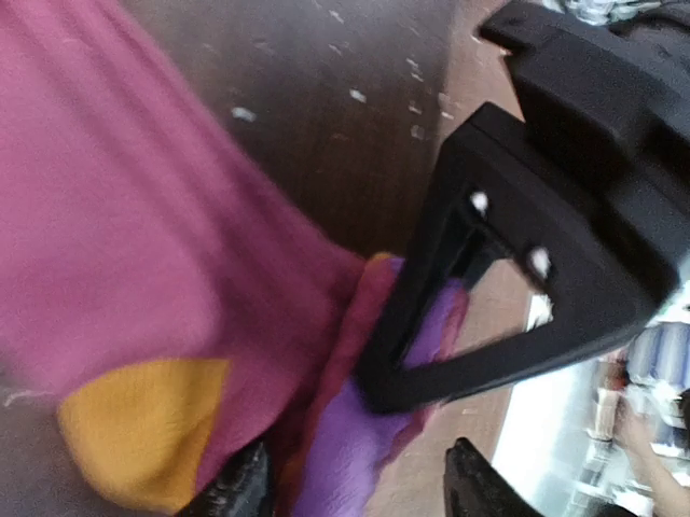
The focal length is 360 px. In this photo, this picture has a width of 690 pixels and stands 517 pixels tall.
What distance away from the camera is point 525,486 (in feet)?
0.861

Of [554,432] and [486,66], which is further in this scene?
[554,432]

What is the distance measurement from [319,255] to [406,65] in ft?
0.268

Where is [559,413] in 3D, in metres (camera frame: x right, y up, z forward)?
(0.198, -0.139, 0.293)

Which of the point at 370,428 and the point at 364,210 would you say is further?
the point at 364,210

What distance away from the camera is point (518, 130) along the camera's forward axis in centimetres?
7.3

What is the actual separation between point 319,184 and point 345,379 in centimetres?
5.5

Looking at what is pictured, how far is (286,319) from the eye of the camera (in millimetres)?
94

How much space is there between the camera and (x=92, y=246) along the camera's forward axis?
2.47 inches

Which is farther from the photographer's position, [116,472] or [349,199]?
[349,199]

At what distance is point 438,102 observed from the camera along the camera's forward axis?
135mm

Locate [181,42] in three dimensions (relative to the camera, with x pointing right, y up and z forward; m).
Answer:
(-0.042, 0.055, 0.070)

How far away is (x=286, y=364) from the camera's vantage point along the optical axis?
9.4cm

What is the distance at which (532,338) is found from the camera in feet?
0.218

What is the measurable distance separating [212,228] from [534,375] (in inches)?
3.11

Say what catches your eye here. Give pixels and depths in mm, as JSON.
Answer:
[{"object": "dark red sock", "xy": [140, 237], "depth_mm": 70}]

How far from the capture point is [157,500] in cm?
7.0
